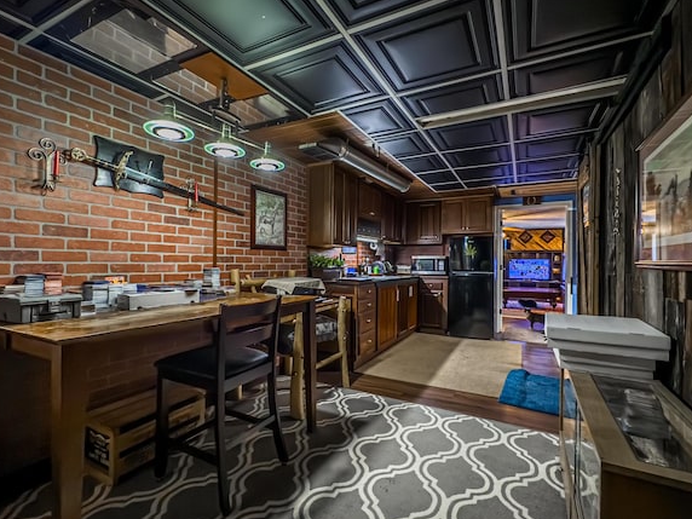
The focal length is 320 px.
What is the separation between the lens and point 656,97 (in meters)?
1.49

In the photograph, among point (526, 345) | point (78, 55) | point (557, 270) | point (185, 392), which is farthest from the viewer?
point (557, 270)

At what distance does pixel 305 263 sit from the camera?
3.85 m

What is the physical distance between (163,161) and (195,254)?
71 centimetres

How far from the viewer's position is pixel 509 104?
2321mm

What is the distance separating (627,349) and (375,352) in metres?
2.81

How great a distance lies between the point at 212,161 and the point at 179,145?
0.94 ft

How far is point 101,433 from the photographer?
5.52 feet

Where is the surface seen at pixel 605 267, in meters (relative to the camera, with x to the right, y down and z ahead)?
(1.91, 0.06, 2.35)

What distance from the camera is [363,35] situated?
5.38 ft

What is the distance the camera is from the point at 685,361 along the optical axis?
1.15 m

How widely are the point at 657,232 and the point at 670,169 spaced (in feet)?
0.91

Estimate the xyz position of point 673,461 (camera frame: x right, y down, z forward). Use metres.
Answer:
(0.89, 0.55, 0.86)

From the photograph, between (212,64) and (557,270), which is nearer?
(212,64)

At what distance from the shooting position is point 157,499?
1.52 meters

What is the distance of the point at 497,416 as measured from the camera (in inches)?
92.3

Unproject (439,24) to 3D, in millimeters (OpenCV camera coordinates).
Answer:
(450, -1121, 1556)

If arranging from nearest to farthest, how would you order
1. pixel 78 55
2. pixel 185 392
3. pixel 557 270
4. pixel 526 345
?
pixel 78 55 → pixel 185 392 → pixel 526 345 → pixel 557 270

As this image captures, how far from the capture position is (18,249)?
170 centimetres

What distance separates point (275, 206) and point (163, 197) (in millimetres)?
1169

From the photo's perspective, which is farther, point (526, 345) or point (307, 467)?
point (526, 345)

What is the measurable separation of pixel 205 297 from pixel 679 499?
219 centimetres
